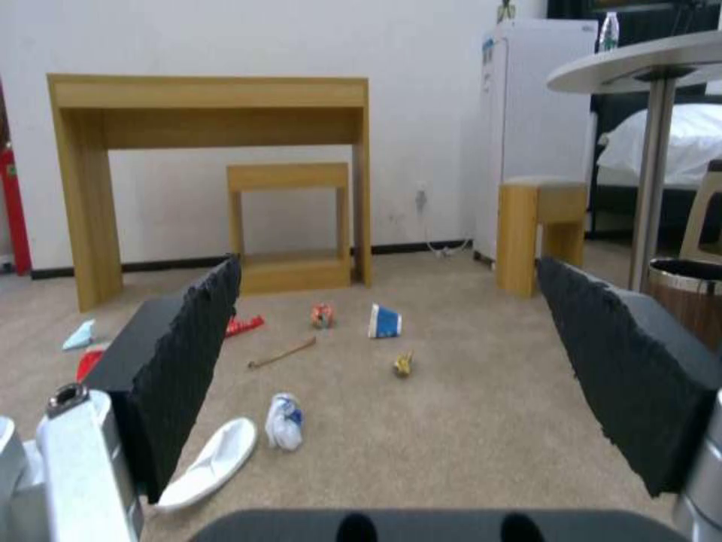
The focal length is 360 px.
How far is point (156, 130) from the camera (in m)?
1.851
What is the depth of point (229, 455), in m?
0.764
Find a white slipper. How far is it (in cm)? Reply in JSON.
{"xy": [232, 443], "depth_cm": 79.0}
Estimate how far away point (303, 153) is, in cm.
235.7
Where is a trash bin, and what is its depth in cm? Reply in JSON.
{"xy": [685, 287], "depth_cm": 93.0}
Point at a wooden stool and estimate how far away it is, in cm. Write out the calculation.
Pixel: (550, 202)
Edge pixels: (498, 235), (583, 239)
Size in pixels = √((583 - 498)² + (239 - 235)²) = 85 px
True size ≈ 40.6 cm
Distance from the camera = focal length × true size / size in pixels = 360 × 40.6 / 85 = 172.0 cm
